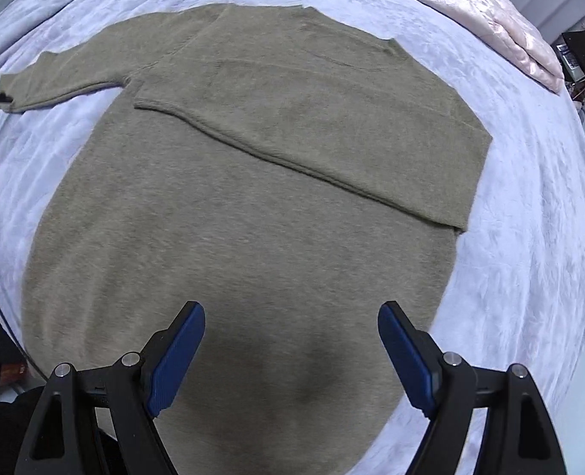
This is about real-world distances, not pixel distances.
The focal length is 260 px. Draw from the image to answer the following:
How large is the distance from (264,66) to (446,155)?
22.3 cm

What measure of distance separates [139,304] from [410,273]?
239mm

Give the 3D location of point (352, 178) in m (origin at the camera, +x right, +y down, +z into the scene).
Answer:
(0.053, -0.052, 0.227)

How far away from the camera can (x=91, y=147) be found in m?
0.207

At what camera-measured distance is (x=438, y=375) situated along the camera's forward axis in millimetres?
67

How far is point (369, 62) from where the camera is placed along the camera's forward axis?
263mm

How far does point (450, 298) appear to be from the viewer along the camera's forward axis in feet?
0.759

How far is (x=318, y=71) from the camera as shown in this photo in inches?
9.88

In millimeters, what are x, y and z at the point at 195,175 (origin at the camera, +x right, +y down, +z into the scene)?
(-85, -54, 216)

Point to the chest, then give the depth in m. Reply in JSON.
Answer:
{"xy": [293, 204], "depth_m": 0.222}

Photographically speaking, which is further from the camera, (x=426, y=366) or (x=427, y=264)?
(x=427, y=264)

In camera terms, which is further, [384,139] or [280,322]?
[384,139]

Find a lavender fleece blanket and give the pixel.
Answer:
(532, 243)

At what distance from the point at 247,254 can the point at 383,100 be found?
0.216 metres

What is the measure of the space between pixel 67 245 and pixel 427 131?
0.392m

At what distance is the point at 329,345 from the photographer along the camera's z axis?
20.6cm

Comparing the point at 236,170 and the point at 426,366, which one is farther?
the point at 236,170

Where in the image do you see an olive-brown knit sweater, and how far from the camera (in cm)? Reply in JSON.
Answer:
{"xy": [254, 209], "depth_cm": 21.7}

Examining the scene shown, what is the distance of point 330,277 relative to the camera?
0.216 m

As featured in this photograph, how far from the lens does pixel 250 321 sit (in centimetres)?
20.1
